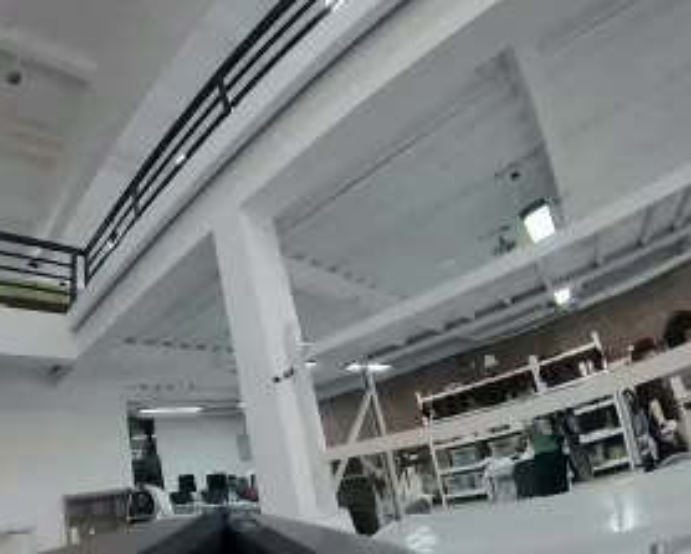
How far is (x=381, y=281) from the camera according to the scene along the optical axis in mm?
3816

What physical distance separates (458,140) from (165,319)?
9.187ft

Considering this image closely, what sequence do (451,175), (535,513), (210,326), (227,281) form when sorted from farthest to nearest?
1. (210,326)
2. (451,175)
3. (227,281)
4. (535,513)

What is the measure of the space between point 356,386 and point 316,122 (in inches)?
192.54

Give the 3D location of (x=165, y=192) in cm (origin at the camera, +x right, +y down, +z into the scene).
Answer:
(-104.8, -53.9, 206.7)

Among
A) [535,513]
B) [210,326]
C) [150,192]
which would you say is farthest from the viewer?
[210,326]

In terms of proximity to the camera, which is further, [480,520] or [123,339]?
[123,339]

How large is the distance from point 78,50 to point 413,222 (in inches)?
178.22

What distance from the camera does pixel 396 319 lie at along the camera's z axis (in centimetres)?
135.8

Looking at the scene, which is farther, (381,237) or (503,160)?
(381,237)

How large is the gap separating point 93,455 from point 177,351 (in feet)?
5.701

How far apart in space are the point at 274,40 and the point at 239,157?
95.8cm

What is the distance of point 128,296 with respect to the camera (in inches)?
92.51

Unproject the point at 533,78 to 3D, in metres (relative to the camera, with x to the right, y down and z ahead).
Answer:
(0.903, -0.915, 1.699)

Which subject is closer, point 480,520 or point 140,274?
point 480,520

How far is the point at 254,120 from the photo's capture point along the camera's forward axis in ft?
5.611

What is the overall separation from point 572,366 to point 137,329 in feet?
18.082

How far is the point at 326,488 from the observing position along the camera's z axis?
1.336m

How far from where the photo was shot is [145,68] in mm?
3249

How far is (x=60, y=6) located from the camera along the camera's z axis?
310.1 centimetres

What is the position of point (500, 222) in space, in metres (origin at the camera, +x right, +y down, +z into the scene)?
(1.331, -0.473, 3.316)

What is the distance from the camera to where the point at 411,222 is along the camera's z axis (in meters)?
2.979

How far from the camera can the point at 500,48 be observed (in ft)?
4.626
